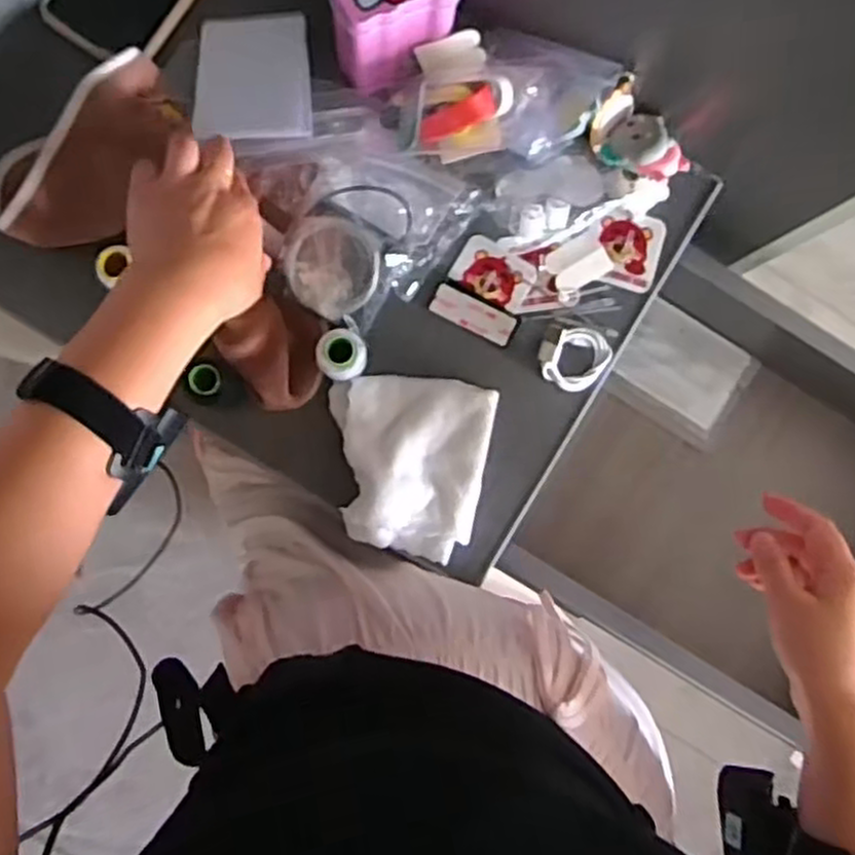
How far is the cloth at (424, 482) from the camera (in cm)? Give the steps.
Edge pixels: (415, 377), (417, 559)
Actual size ≈ 12.6 cm
Size in pixels = √((417 − 415)² + (559 − 377)²) = 182 px
Focal length ≈ 780 px
Depth = focal length × actual size / size in pixels = 780 × 12.6 / 182 = 54.0 cm
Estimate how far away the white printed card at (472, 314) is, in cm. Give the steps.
Edge pixels: (433, 295), (513, 334)
Actual size ≈ 6.3 cm
Size in pixels = √((513 − 433)² + (334 − 295)²) = 89 px
Depth = focal length × actual size / size in pixels = 780 × 6.3 / 89 = 55.2 cm
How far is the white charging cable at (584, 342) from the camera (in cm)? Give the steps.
Edge pixels: (537, 355), (613, 355)
Actual size ≈ 5.4 cm
Size in pixels = 613 − 537 = 76 px
Depth = focal length × actual size / size in pixels = 780 × 5.4 / 76 = 55.4 cm
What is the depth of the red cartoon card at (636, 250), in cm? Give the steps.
Edge pixels: (633, 218), (633, 292)
Actual size ≈ 5.5 cm
Size in pixels = 292 − 218 = 74 px
Depth = focal length × actual size / size in pixels = 780 × 5.5 / 74 = 58.0 cm
